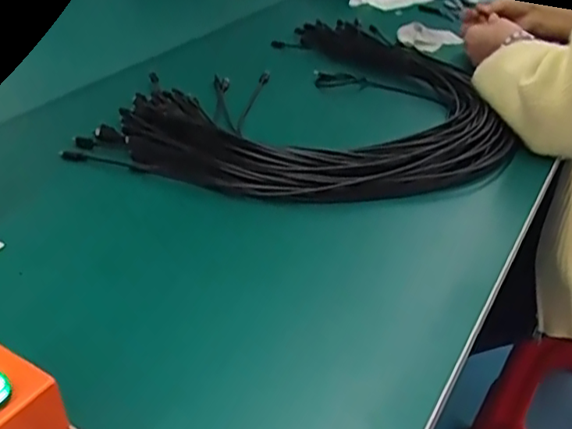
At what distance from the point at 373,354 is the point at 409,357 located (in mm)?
45

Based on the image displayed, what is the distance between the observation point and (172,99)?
79.0 cm

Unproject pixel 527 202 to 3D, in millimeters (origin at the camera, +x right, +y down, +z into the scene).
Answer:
(271, -14, 679)

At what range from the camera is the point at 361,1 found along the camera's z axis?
133.1 centimetres

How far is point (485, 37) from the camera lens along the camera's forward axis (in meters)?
0.941

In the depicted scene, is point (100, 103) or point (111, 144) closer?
point (111, 144)

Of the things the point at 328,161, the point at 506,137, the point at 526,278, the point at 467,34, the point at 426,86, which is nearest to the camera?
the point at 328,161

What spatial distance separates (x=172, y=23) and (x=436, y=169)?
2.731 feet

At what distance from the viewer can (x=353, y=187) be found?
62.6 cm

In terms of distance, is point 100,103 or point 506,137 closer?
point 506,137

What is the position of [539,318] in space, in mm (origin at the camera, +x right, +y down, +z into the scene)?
(352, 145, 843)

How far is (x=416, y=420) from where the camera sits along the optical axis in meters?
0.768

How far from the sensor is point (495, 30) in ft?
2.966

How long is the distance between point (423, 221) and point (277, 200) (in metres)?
0.164

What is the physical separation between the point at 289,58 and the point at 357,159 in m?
0.448

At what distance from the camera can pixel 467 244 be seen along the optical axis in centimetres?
69.4

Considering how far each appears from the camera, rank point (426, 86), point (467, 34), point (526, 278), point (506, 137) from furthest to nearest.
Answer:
point (467, 34) → point (426, 86) → point (526, 278) → point (506, 137)

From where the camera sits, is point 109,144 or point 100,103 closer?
point 109,144

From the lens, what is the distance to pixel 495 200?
2.181 ft

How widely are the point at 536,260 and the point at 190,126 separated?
46.2cm

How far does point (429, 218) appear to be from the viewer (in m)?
0.665

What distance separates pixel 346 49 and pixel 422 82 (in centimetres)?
20.4

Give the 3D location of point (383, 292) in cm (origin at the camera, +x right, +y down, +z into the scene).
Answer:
(11.5, 9.2, 71.6)
